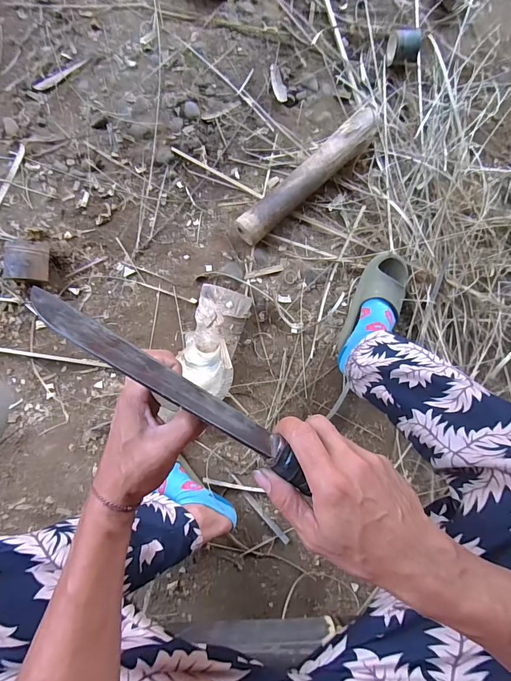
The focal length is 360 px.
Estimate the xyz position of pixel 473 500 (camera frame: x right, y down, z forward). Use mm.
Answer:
(248, 182, 414)

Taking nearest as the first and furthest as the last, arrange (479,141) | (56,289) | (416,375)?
1. (416,375)
2. (56,289)
3. (479,141)

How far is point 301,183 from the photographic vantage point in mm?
755

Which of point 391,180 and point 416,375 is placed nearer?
point 416,375

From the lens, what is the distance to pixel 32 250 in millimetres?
693

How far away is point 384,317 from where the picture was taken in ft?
2.441

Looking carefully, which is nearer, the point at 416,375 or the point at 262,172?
the point at 416,375

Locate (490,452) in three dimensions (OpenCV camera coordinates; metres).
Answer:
(0.278, 0.133, 0.431)

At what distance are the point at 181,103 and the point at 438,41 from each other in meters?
0.615

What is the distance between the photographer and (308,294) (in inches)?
31.53

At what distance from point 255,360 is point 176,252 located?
0.946ft

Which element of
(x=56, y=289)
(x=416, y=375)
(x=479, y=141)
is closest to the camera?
(x=416, y=375)

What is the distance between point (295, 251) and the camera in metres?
0.794

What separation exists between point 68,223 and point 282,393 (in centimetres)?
57.7

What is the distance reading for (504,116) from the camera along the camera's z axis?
0.845 m

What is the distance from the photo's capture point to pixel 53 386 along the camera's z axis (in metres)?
0.736

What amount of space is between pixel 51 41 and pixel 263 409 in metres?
0.897

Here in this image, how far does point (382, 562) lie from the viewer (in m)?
0.241

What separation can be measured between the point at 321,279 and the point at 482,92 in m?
0.594

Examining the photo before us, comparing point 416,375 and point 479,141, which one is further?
point 479,141

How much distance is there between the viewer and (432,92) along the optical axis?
2.756 feet

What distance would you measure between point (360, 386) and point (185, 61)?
0.778m

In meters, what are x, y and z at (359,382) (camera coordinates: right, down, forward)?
(0.199, 0.081, 0.697)
